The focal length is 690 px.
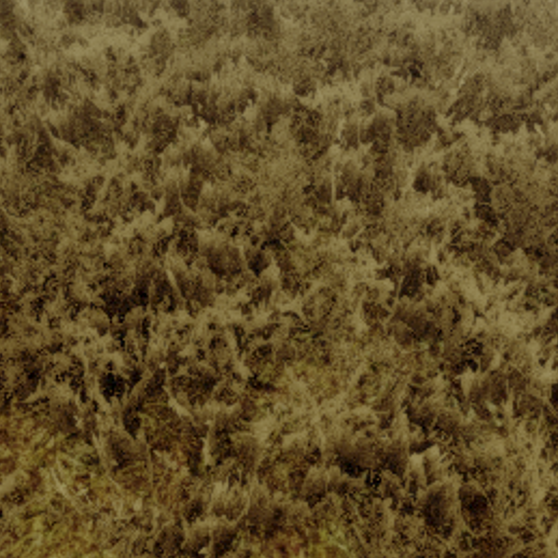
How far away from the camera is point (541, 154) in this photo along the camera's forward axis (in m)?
4.72

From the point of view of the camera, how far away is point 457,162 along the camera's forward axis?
4.59m

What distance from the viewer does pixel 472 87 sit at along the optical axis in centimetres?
481

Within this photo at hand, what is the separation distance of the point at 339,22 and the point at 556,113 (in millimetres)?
1723

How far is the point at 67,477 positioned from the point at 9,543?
34cm

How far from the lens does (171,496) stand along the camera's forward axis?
10.9 feet

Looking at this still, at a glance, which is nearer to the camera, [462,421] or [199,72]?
[462,421]

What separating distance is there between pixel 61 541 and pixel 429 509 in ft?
5.31

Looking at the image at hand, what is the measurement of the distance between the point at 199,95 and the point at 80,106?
883 mm

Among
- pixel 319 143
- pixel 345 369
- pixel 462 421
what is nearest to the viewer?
pixel 462 421

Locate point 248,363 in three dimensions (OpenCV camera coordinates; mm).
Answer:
(-170, 404, 3761)

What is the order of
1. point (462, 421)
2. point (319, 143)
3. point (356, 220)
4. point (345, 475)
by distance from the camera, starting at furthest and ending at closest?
point (319, 143)
point (356, 220)
point (462, 421)
point (345, 475)

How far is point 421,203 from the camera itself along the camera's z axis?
4072 mm

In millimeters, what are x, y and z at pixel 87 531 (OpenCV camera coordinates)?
(-836, 1042, 3186)

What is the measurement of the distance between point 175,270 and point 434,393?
145cm

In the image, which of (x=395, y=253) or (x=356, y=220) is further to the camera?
(x=356, y=220)

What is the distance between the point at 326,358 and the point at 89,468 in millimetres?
1299

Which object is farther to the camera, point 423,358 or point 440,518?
point 423,358

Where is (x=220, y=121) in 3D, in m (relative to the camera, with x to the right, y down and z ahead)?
(-0.44, -1.17, 4.94)

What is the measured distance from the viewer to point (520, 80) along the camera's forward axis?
514cm

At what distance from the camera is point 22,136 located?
432 cm

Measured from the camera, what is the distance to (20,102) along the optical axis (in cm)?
433

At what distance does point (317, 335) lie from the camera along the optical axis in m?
3.91
